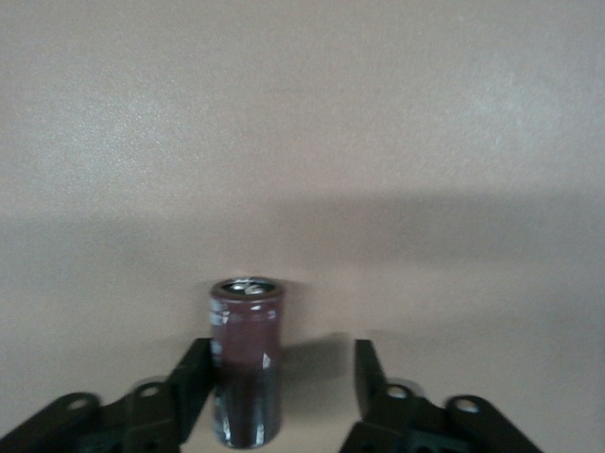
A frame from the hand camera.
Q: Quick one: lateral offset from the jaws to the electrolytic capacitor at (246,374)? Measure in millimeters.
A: Left: 11 mm
